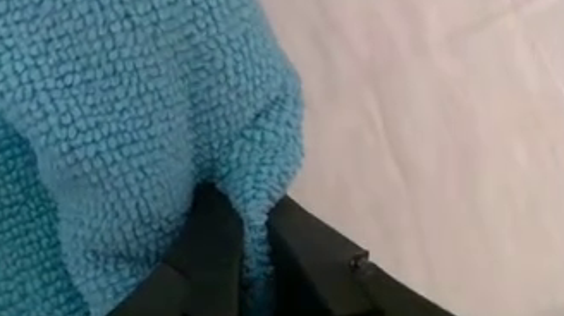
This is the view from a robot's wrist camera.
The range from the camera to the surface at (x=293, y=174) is 10.3 centimetres.
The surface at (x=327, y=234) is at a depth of 8.7 centimetres.
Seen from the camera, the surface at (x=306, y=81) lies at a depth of 12.2 centimetres.
